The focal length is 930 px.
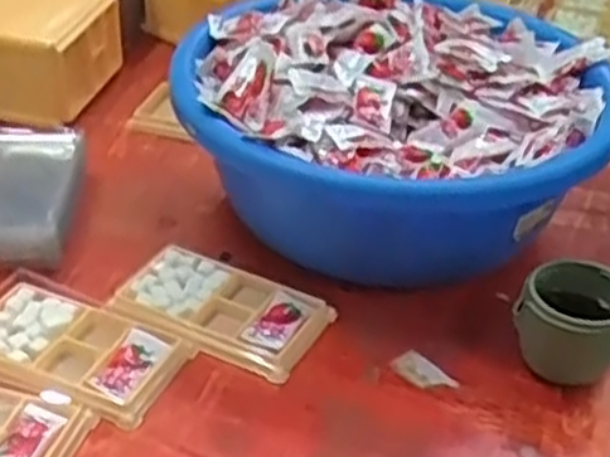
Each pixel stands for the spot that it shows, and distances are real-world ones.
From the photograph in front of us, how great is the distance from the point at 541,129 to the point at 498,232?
0.089 meters

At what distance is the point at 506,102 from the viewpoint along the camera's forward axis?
26.94 inches

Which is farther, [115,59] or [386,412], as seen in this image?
[115,59]

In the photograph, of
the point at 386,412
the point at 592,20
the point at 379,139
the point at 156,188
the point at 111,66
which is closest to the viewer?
the point at 386,412

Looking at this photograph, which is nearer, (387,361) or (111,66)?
(387,361)

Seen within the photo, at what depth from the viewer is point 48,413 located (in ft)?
1.765

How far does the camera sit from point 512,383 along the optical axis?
59.1 centimetres

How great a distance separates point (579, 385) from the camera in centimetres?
58.2

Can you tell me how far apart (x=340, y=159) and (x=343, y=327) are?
114mm

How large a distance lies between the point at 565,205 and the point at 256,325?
29.9cm

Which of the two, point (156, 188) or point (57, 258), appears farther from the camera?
point (156, 188)

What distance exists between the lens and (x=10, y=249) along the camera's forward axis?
645 millimetres

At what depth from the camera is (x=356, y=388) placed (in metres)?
0.580

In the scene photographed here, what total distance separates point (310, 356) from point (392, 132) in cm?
17.9

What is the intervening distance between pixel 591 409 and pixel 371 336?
0.489ft

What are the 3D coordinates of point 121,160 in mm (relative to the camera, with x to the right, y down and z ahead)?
(-154, -57, 792)

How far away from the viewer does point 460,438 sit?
55.2 cm

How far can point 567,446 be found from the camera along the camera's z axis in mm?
552

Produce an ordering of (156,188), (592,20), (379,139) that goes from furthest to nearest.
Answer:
(592,20), (156,188), (379,139)

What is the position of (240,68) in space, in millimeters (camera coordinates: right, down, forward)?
(-44, -109, 651)

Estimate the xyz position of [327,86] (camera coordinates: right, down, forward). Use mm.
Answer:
(15, -98, 656)

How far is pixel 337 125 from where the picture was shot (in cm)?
63.5

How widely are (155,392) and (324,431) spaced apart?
0.348ft
